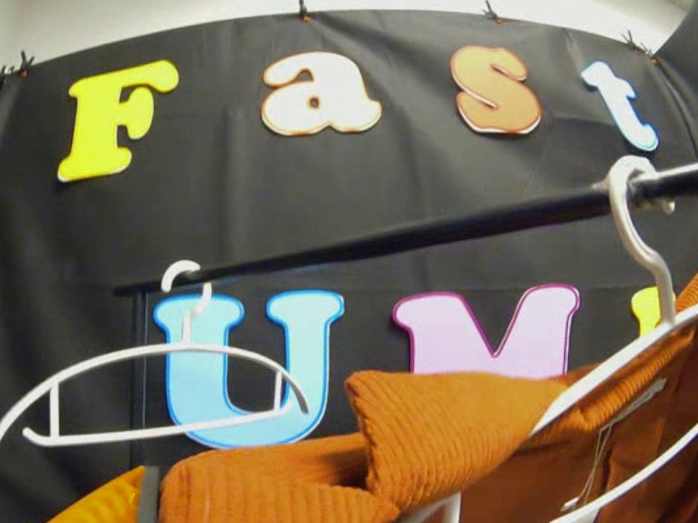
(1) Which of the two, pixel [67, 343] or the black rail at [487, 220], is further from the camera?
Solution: pixel [67, 343]
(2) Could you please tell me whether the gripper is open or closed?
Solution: I can't tell, because no gripper fingers or jaws are clearly visible in the photo.
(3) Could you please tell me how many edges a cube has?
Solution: Twelve edges.
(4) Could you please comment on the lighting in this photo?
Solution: The scene is brightly lit, with some of the pale areas looking washed out.
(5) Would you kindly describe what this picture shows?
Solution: White hangers and an orange-brown corduroy garment hang on a black rail in front of a black backdrop decorated with colourful letters.
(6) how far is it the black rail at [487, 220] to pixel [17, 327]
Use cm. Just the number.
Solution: 86.0
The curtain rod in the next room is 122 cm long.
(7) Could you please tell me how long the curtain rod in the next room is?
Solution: The curtain rod in the next room is 122 cm long.
